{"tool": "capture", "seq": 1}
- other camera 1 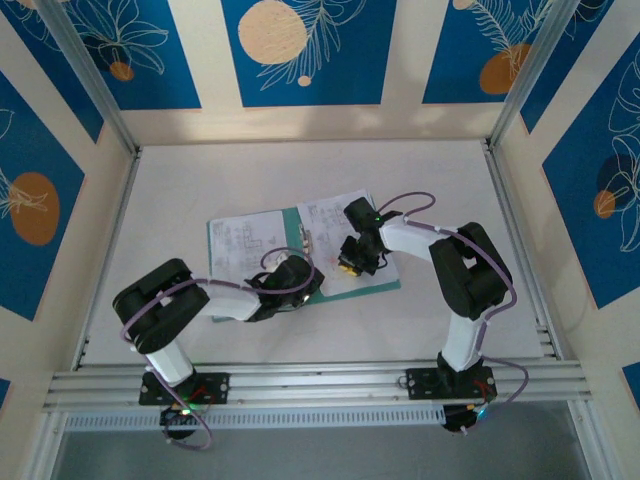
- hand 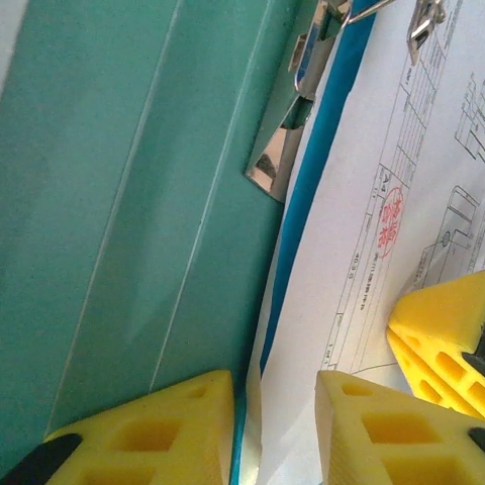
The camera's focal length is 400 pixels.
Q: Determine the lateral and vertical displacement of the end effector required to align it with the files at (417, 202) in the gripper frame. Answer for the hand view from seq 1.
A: 5.3 centimetres right, then 2.3 centimetres up
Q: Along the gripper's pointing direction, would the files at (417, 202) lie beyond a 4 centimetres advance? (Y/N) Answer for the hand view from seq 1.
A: Y
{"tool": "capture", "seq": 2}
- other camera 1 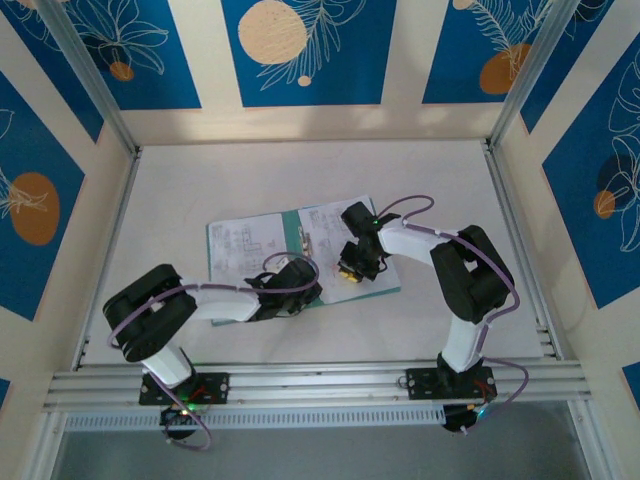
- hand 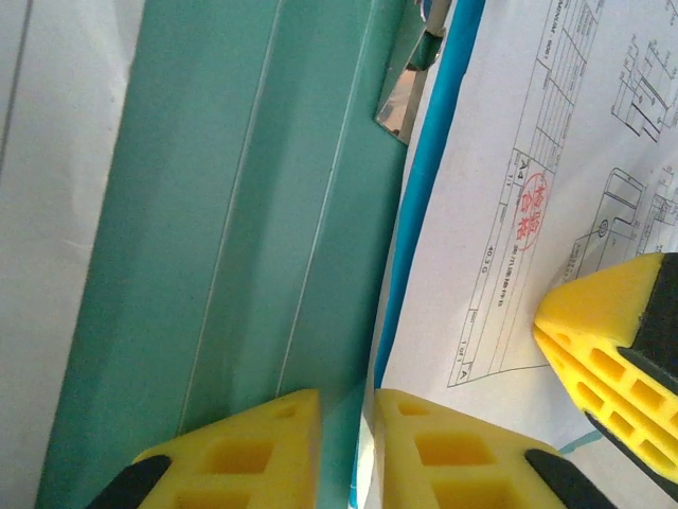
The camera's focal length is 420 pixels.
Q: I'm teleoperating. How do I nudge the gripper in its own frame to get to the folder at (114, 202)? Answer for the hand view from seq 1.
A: 2.7 centimetres left, then 4.9 centimetres up, then 0.8 centimetres back
